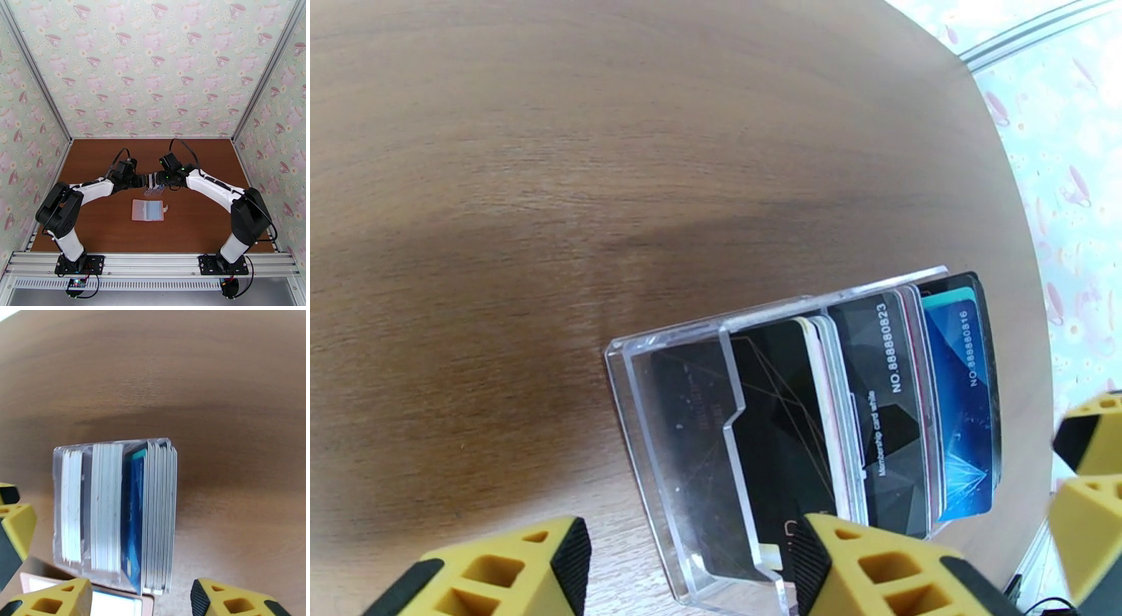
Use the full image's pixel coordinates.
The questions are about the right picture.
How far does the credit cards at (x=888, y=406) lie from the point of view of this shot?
Roughly 0.118 m.

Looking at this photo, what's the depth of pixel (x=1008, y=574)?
Looks like 0.318 m.

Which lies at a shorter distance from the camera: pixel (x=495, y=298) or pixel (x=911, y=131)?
That's pixel (x=495, y=298).

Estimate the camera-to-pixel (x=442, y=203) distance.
It's 0.118 m away.

